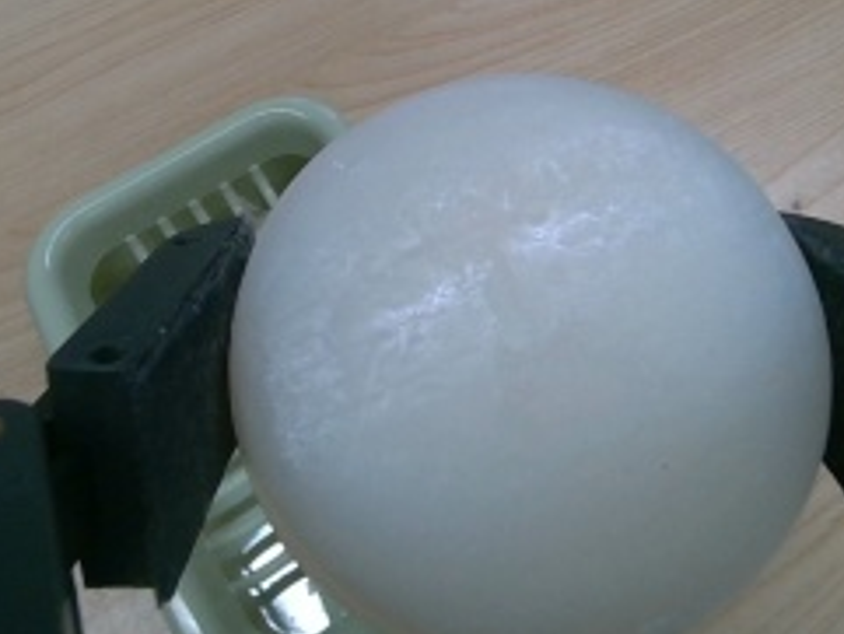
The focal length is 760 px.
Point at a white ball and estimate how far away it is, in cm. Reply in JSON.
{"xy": [534, 362], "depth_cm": 6.9}
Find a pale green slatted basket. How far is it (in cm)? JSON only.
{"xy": [246, 597], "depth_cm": 15.1}
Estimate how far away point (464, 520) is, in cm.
6.8
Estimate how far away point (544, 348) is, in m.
0.070
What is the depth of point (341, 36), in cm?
23.9
